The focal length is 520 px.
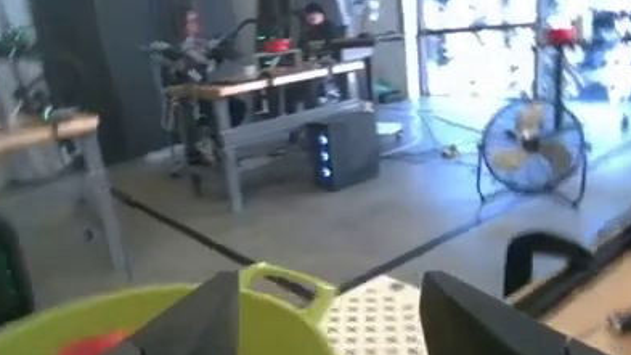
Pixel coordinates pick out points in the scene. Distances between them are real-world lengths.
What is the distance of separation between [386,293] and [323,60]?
4.08 meters

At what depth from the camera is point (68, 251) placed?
3.40m

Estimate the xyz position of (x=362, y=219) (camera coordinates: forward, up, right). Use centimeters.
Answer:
(340.0, -27.5, 29.8)

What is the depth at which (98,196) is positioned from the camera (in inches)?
121.47

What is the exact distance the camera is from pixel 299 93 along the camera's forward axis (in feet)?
13.68

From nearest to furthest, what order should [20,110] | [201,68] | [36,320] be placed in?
[36,320]
[20,110]
[201,68]

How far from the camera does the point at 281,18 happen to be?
4211 mm

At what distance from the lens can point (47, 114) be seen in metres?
2.97

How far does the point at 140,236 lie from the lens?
3559mm

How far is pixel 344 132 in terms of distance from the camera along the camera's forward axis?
4003 mm

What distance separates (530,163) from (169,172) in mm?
3299

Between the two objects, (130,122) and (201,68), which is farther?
(130,122)

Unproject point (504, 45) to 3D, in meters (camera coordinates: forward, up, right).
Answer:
(4.910, 1.203, 1.733)

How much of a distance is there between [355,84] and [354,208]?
1373 millimetres

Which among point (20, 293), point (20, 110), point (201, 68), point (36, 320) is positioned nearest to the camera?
point (36, 320)

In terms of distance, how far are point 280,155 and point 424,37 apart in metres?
1.99

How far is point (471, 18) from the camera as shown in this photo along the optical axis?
16.686 ft

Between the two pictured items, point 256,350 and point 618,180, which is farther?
point 618,180

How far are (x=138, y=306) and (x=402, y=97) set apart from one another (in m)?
5.32

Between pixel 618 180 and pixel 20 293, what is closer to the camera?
pixel 20 293

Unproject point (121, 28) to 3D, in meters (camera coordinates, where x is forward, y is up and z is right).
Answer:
(4.637, 1.332, -1.741)

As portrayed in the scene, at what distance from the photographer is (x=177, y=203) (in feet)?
13.59

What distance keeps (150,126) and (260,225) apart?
2021mm
